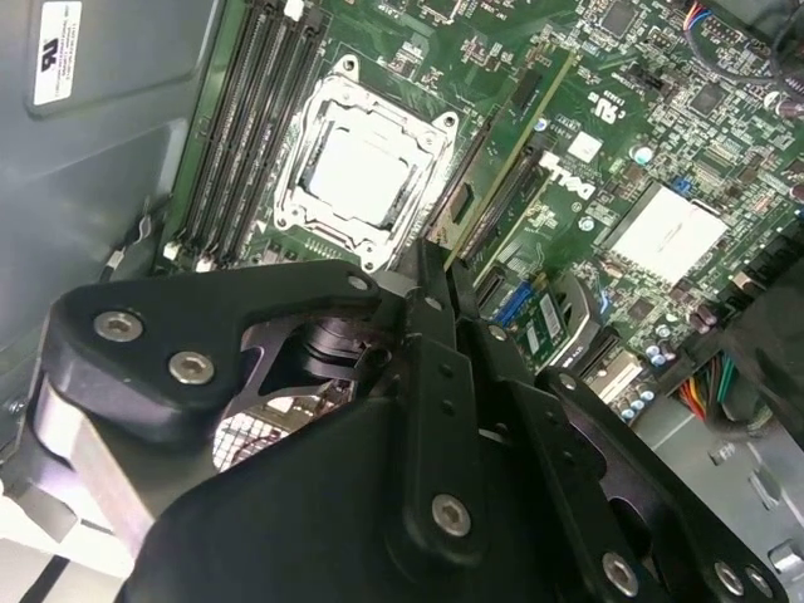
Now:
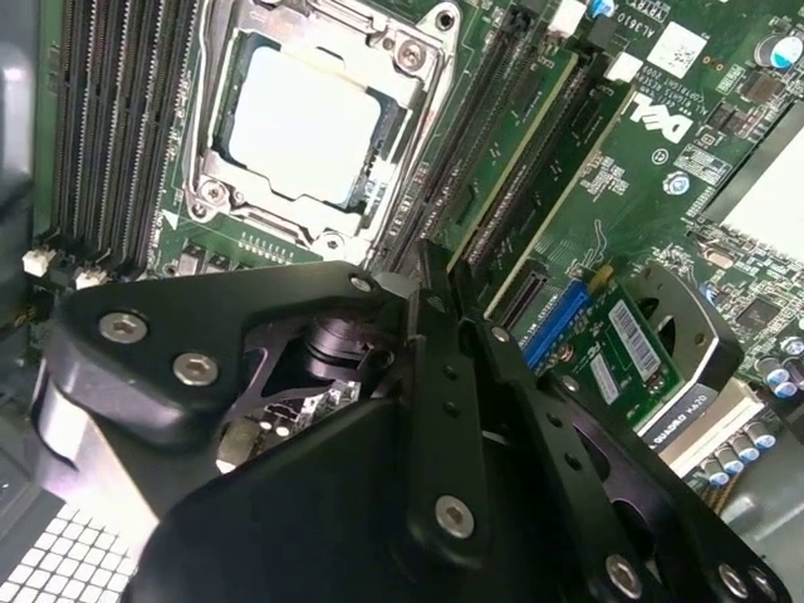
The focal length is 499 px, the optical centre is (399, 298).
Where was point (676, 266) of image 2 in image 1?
[588, 275]
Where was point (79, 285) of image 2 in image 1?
[199, 267]
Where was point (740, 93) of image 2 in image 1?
[622, 174]
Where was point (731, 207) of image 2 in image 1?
[617, 240]
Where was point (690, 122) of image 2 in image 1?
[594, 188]
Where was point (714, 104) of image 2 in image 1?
[607, 179]
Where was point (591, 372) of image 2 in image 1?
[526, 336]
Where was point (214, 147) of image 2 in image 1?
[299, 184]
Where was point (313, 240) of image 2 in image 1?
[356, 246]
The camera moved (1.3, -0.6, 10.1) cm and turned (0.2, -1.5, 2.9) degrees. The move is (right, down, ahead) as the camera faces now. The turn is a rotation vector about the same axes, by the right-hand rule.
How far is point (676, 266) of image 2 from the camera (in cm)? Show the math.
Match in image 1: (588, 275)
Lens distortion: small
Corrected for the turn = (588, 275) rotated by (-0.2, 1.5, -2.9) degrees = (602, 267)
Parallax in x = 602 - 676 = -74 px
Pixels from centre = 602 - 399 = 203 px
Depth = (focal length * move right - pixels from centre * move ahead) / parallax = (499 * 1.3 - 203 * 10.1) / (-74) = (648.7 - 2050.3) / (-74) = -1401.6 / (-74) = 18.9 cm
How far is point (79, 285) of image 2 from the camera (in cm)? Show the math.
Match in image 1: (199, 267)
Lens distortion: small
Corrected for the turn = (199, 267) rotated by (-0.2, 1.5, -2.9) degrees = (213, 279)
Parallax in x = 213 - 79 = 134 px
Pixels from centre = 213 - 399 = -186 px
Depth = (focal length * move right - pixels from centre * move ahead) / parallax = (499 * 1.3 - (-186) * 10.1) / 134 = (648.7 - (-1878.6)) / 134 = 2527.3 / 134 = 18.9 cm
